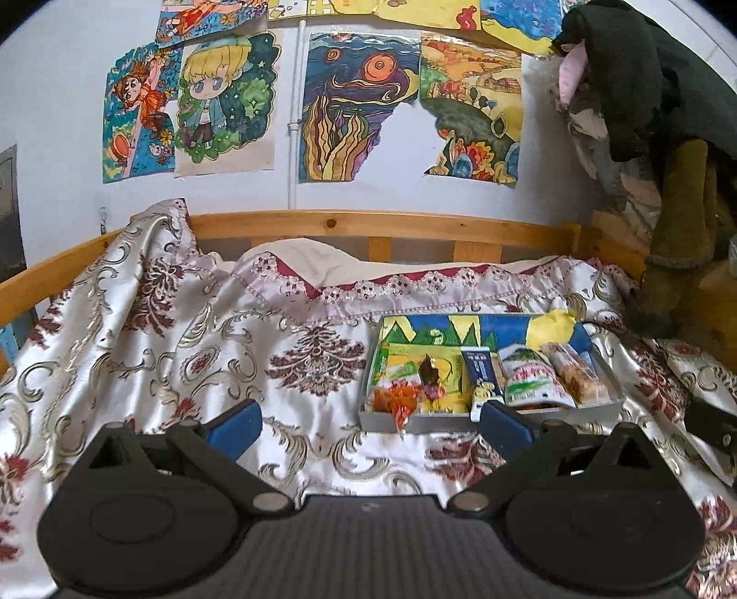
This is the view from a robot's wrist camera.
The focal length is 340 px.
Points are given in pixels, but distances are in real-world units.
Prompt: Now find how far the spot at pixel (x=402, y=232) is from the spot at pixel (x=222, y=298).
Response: Roughly 0.404 meters in a straight line.

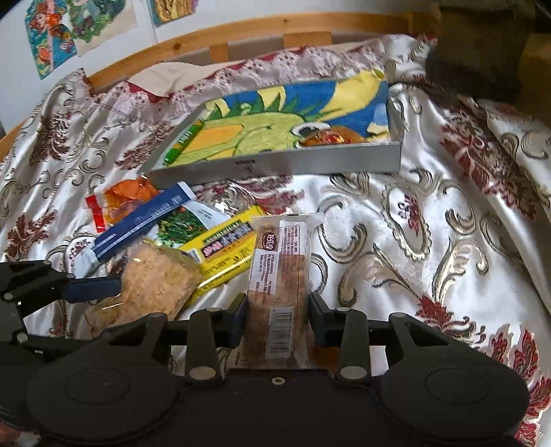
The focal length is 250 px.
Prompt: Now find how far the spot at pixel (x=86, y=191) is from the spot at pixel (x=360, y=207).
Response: Roughly 0.451 meters in a straight line.

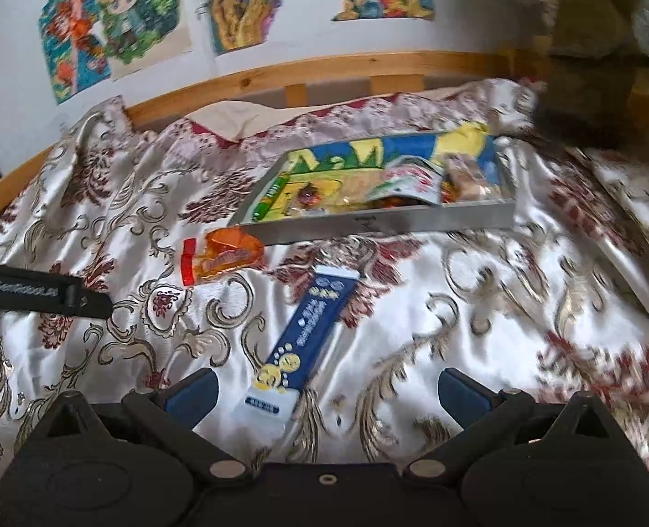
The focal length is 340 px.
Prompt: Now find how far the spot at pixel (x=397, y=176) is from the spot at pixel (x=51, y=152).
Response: Roughly 0.653 meters in a straight line.

